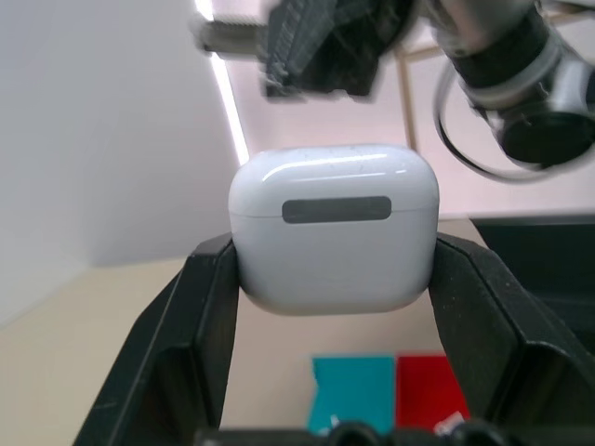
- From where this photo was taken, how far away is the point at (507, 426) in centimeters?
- Estimated at 6.6 cm.
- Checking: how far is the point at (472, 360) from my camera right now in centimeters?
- Its depth is about 7.1 cm.
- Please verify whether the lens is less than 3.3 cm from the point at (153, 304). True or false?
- False
